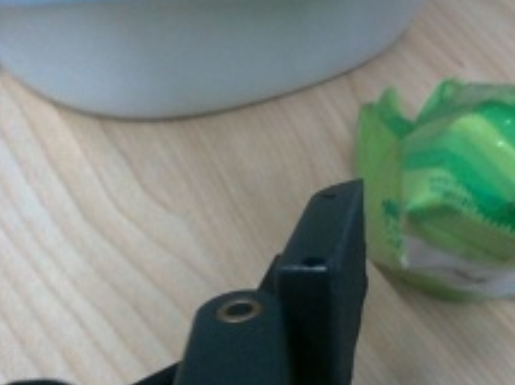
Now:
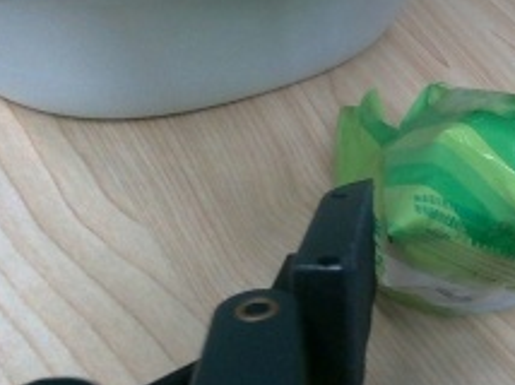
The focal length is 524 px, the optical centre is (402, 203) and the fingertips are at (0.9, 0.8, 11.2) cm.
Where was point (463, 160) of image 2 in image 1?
[475, 146]
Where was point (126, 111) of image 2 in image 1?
[161, 112]
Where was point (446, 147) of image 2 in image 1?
[459, 135]
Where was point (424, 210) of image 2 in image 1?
[438, 190]
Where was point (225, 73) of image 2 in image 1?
[252, 74]
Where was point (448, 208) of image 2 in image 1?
[461, 189]
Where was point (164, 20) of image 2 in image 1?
[198, 24]
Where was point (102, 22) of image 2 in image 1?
[142, 28]
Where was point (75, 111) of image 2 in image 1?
[115, 112]
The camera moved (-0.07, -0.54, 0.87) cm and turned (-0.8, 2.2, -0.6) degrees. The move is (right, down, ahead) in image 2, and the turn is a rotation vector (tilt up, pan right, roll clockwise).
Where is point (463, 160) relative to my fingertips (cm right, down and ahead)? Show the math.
In image 1: (475, 146)
Lens distortion: small
Corrected for the turn = (475, 146) rotated by (0.8, -2.2, 0.6) degrees = (455, 140)
Disparity in y = 140 - 160 = -20 px
Pixels from centre = 140 - 203 = -63 px
Depth = (focal length × move down - pixels from centre × move ahead) / disparity = (524 × (-0.54) - (-63) × 0.87) / (-20) = (-282.96 - (-54.81)) / (-20) = -228.15 / (-20) = 11.4 cm
Right of the camera = (x - centre x) × depth / focal length = (463 - 402) × 11.4 / 524 = 1.3 cm
Down from the camera = (y - centre y) × depth / focal length = (160 - 203) × 11.4 / 524 = -0.9 cm
From the fingertips = (right, down, depth) - fingertips = (1.3, -0.9, 11.4) - (0.9, 0.8, 11.2) = (0.4, -1.7, 0.2) cm
Is that point where the fingertips would close? maybe
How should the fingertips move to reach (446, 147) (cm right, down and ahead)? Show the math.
In image 1: (459, 135)
Lens distortion: small
Corrected for the turn = (459, 135) rotated by (0.8, -2.2, 0.6) degrees = (440, 128)
Disparity in y = 128 - 147 = -19 px
Pixels from centre = 128 - 203 = -75 px
Depth = (focal length × move down - pixels from centre × move ahead) / disparity = (524 × (-0.54) - (-75) × 0.87) / (-19) = (-282.96 - (-65.25)) / (-19) = -217.71 / (-19) = 11.5 cm
Right of the camera = (x - centre x) × depth / focal length = (446 - 402) × 11.5 / 524 = 1.0 cm
Down from the camera = (y - centre y) × depth / focal length = (147 - 203) × 11.5 / 524 = -1.2 cm
From the fingertips = (right, down, depth) - fingertips = (1.0, -1.2, 11.5) - (0.9, 0.8, 11.2) = (0.1, -2.0, 0.3) cm
Is that point where the fingertips would close? no
